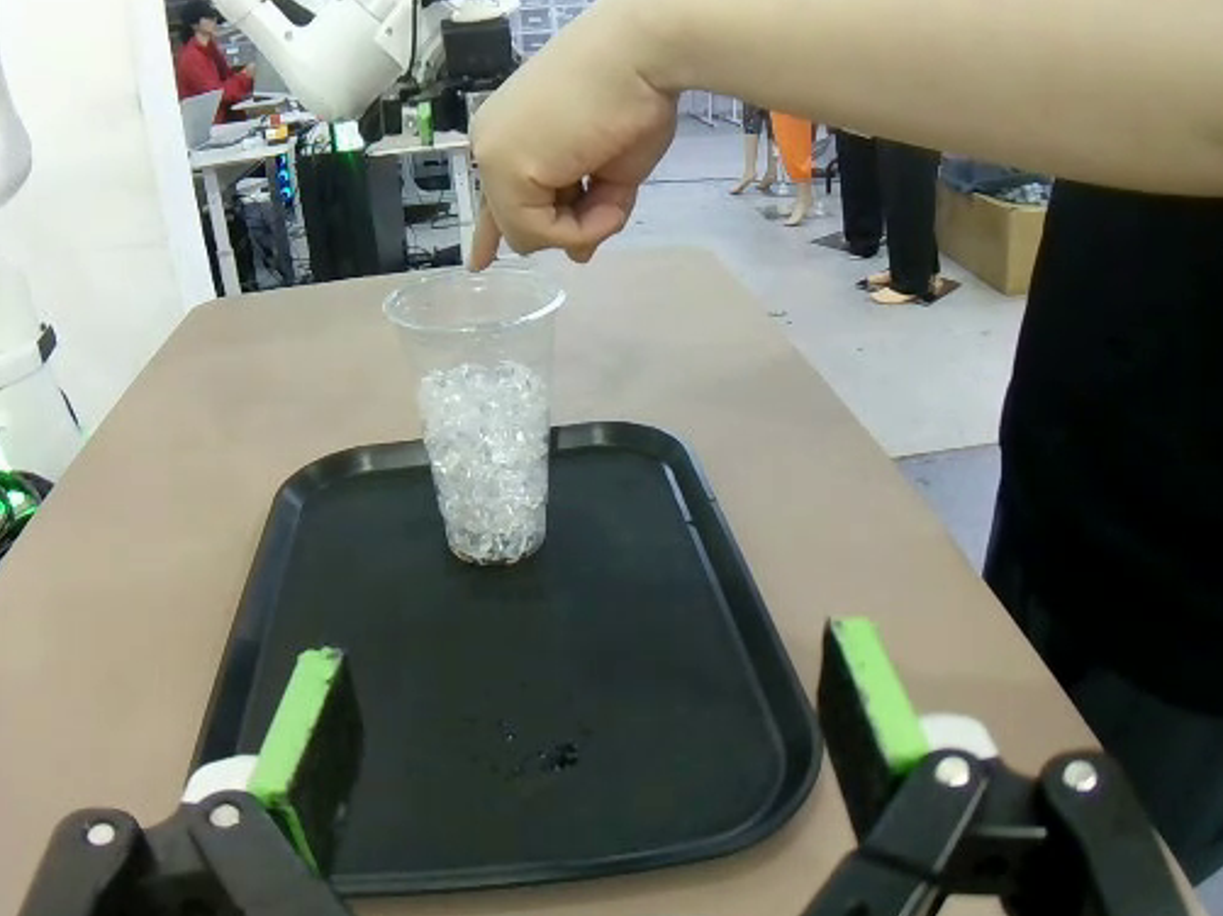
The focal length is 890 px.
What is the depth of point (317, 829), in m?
0.111
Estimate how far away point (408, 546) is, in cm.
48.7
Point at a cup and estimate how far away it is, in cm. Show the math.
Pixel: (488, 412)
Edges: (473, 271), (473, 561)
Apparent span = 561 - 271 = 290 px
Actual span ≈ 15.1 cm
Distance = focal length · actual span / apparent span = 890 · 15.1 / 290 = 46.3 cm
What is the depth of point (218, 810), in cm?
9.4
